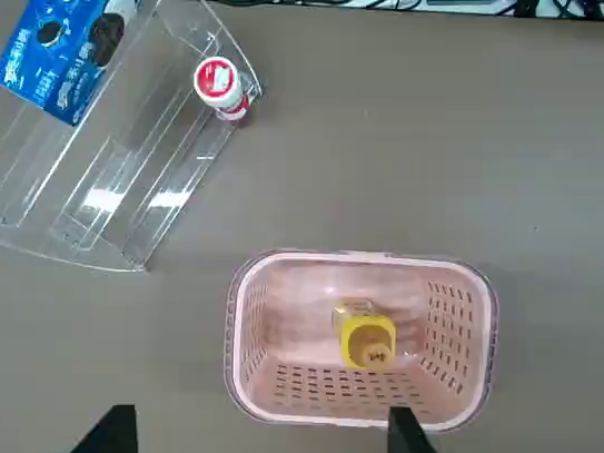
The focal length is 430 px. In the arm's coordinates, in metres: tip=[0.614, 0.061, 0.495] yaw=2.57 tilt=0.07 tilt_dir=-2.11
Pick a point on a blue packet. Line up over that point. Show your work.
Blue packet: pixel (61, 45)
Spot straight below the gripper: (288, 288)
Error right in the image ≈ -0.197 m
Error up in the image ≈ 0.241 m
Image right, in the arm's axes = (cos(yaw), sin(yaw)) = (cos(2.57), sin(2.57)) = (-0.841, 0.541)
Image up, in the arm's axes = (-sin(yaw), cos(yaw)) = (-0.541, -0.841)
Move = error right × image right + error up × image up = -0.197 × (-0.841, 0.541) + 0.241 × (-0.541, -0.841) = (0.035, -0.309) m
Target = tip + move = (0.614, 0.061) + (0.035, -0.309) = (0.649, -0.248) m
Distance to move = √(0.035² + (-0.309)²) = 0.311 m
Lined up to begin with (within 0.02 m)? 0.311 ≥ 0.02, so no
